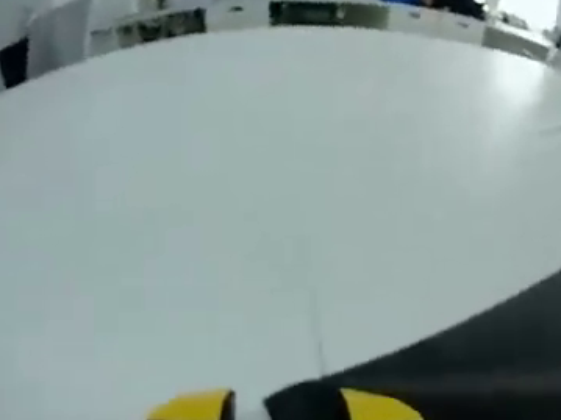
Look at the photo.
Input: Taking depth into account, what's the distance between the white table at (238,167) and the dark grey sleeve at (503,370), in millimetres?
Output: 224mm
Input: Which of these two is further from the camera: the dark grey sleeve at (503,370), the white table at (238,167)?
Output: the white table
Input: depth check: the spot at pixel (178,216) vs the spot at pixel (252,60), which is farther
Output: the spot at pixel (252,60)
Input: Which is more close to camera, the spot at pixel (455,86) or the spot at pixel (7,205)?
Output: the spot at pixel (7,205)
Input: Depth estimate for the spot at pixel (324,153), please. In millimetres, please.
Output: 269mm
